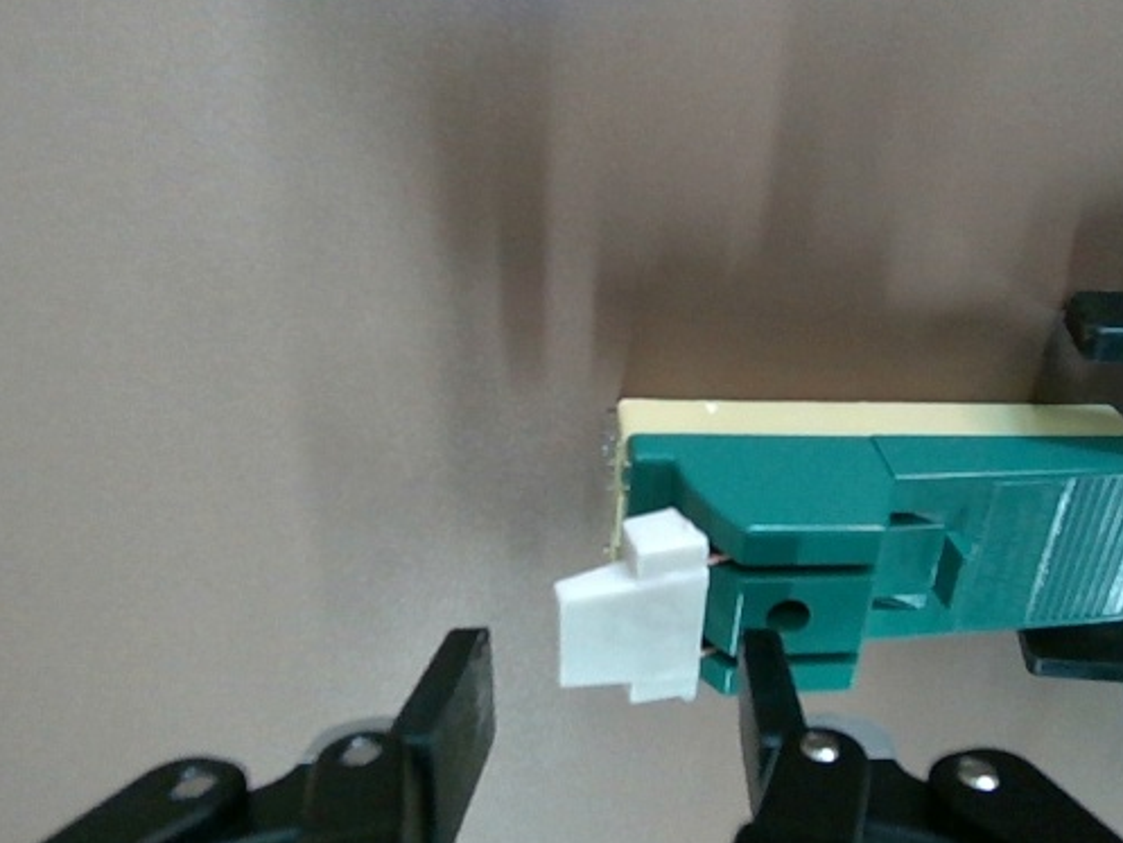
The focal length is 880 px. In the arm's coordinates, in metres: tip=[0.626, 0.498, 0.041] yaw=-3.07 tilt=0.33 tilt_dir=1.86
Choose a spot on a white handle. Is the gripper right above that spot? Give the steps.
White handle: pixel (638, 602)
Spot straight below the gripper: (612, 685)
Offset right in the picture ≈ 0.005 m
Offset up in the picture ≈ 0.021 m
Picture right, in the arm's axes = (cos(yaw), sin(yaw)) = (cos(-3.07), sin(-3.07)) = (-0.997, -0.072)
Picture up, in the arm's axes = (-sin(yaw), cos(yaw)) = (0.072, -0.997)
Move = offset right × picture right + offset up × picture up = 0.005 × (-0.997, -0.072) + 0.021 × (0.072, -0.997) = (-0.003, -0.021) m
Goal = tip + move = (0.626, 0.498) + (-0.003, -0.021) = (0.623, 0.477) m
Length of the move = √((-0.003)² + (-0.021)²) = 0.021 m
Lined up (within 0.02 m)? 0.021 ≥ 0.02, so no
